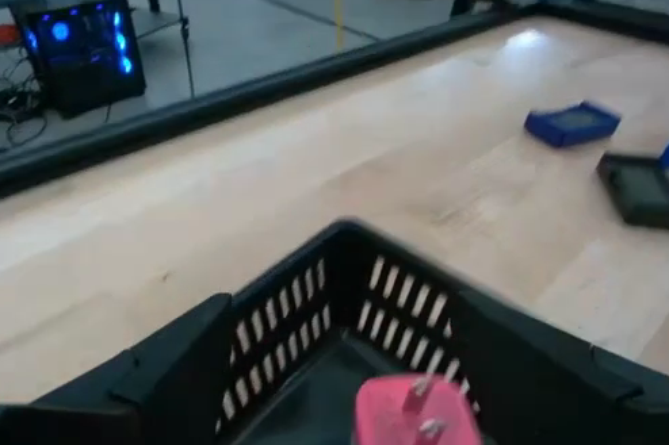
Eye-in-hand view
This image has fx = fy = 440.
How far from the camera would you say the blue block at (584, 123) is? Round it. About 33 cm.
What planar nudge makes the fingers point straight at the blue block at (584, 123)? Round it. 20 cm right and 2 cm up.
